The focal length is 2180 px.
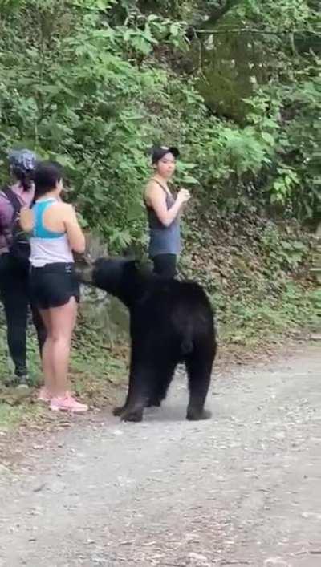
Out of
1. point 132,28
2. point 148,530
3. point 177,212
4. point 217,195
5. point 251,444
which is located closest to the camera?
point 148,530

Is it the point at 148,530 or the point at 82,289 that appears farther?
the point at 82,289

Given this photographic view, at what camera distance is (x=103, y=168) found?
21406mm

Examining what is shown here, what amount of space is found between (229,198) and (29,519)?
66.9 feet

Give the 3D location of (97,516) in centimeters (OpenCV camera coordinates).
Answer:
(-35, 129, 1202)

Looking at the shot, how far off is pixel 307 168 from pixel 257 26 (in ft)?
7.33

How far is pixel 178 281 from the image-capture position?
16641 millimetres

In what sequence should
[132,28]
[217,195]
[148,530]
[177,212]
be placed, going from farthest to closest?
[217,195], [132,28], [177,212], [148,530]

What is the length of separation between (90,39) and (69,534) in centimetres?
900

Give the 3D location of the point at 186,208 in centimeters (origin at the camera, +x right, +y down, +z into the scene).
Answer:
(37, -106, 3056)

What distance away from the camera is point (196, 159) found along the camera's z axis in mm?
26781

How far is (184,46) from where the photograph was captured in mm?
24469

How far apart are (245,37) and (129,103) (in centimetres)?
1204

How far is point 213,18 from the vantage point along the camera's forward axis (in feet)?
106

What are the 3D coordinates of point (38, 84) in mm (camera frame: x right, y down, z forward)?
(-1134, -1844, 20156)

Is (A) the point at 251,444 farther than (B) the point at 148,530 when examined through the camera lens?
Yes

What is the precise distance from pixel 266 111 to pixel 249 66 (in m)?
4.34

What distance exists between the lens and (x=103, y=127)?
68.6 feet

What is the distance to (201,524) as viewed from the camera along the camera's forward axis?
11586 mm

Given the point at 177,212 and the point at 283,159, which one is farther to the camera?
the point at 283,159

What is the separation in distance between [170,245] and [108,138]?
8.08 feet

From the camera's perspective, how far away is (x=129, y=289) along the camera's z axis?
16562 mm

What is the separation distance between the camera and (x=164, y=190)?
18437 mm
